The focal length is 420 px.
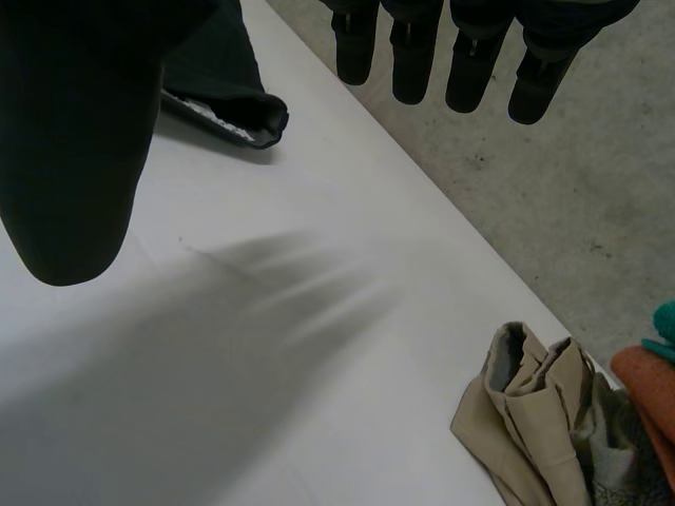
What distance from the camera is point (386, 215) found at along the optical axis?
42.7 cm

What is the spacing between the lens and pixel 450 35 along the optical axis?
2.035 ft

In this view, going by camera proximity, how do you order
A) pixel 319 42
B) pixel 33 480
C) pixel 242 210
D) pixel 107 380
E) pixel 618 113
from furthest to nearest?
pixel 319 42, pixel 618 113, pixel 242 210, pixel 107 380, pixel 33 480

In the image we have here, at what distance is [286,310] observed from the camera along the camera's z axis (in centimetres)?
23.5

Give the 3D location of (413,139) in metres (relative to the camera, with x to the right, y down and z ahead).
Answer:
(0.130, -0.179, 0.676)

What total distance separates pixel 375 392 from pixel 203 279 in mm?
116

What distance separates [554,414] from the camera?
232mm

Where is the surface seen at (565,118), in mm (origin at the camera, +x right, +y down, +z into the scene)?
(318, -180, 565)

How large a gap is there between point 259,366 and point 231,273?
0.182 feet

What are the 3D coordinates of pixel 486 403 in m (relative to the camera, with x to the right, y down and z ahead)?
(0.100, 0.101, 0.271)

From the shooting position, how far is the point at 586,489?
21.8cm

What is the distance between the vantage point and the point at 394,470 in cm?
20.7

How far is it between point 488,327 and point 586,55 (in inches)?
15.74

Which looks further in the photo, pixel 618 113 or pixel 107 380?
pixel 618 113

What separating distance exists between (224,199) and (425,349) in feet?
0.580

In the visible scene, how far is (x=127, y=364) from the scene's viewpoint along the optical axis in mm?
158

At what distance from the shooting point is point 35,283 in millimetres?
156

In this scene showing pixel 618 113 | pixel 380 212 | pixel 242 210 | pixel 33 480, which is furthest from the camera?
pixel 618 113

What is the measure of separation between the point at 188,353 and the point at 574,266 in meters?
0.580

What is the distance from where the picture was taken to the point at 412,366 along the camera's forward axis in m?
0.279

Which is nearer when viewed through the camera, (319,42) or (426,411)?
(426,411)

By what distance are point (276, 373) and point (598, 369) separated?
1.842 feet

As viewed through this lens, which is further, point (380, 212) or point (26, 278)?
point (380, 212)
